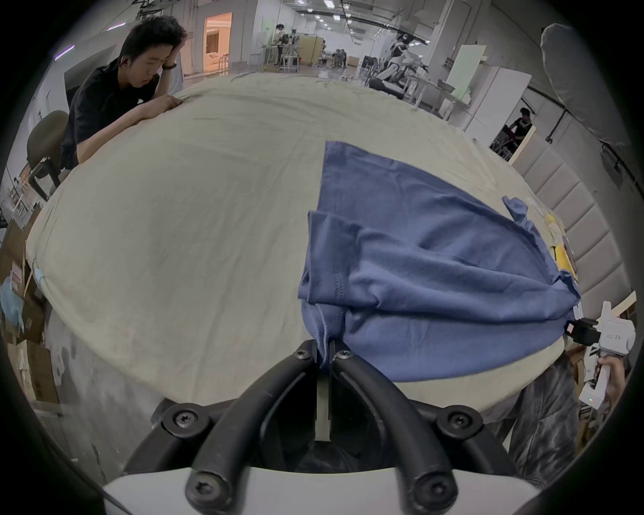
<question>How far away does the point at <298, 93> sit from the point where this was shot? [cm] Round it.</question>
<answer>about 39 centimeters</answer>
<question>What distance is the point at <211, 340> from the camera at? [cm] Round it.</question>
<answer>about 10 centimeters</answer>
<question>Is the point at <358, 237> more in the foreground than the point at <204, 374>? (Y/N)</question>
<answer>N</answer>
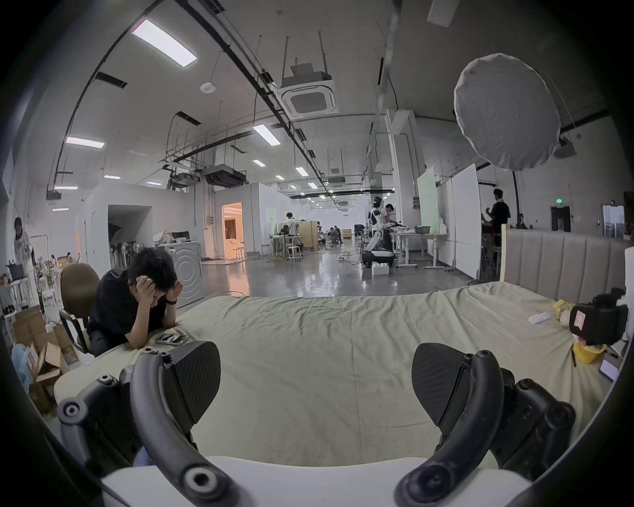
<question>How far away does the point at <288, 189> sit from the point where this was shot? [cm] Round it.</question>
<answer>about 795 centimeters</answer>
<question>What distance is the point at <314, 288> from the camera at? [cm] Round it.</question>
<answer>about 309 centimeters</answer>
<question>Is the point at <252, 278> more in the foreground than the point at <434, 228>? (Y/N)</question>
<answer>N</answer>
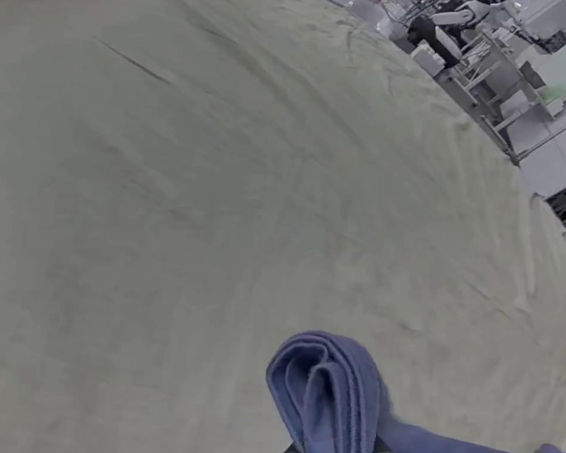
<question>How far away does the point at <54, 390> sit from the point where this was shot? [cm] Round it.</question>
<answer>about 15 centimeters</answer>
<question>What distance is the point at <472, 12> from the camera at? [cm] Round it.</question>
<answer>about 291 centimeters</answer>
<question>Is the point at <370, 65> more in the foreground than the point at <189, 354>? (Y/N)</question>
<answer>N</answer>
